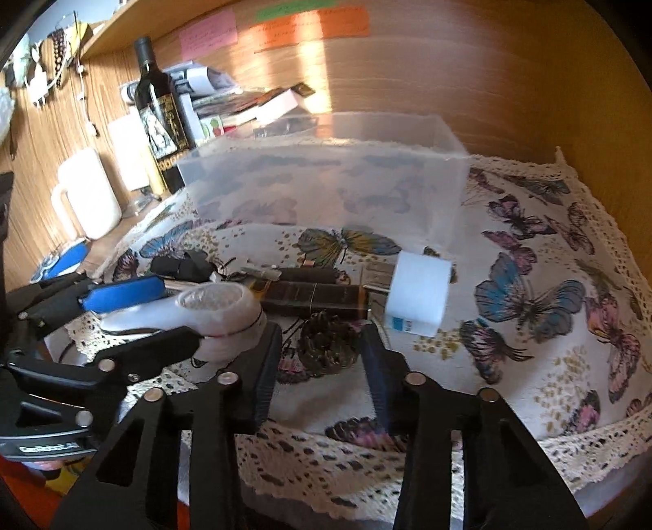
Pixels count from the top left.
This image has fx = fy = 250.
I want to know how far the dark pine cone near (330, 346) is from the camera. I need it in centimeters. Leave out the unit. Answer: 12.6
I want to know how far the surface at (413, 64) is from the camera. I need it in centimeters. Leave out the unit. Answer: 27.4
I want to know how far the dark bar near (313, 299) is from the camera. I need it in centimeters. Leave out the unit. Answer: 14.2
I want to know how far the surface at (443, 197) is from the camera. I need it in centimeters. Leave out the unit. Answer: 15.3
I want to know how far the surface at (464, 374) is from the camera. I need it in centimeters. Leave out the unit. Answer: 10.4
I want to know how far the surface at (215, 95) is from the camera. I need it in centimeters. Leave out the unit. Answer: 30.5
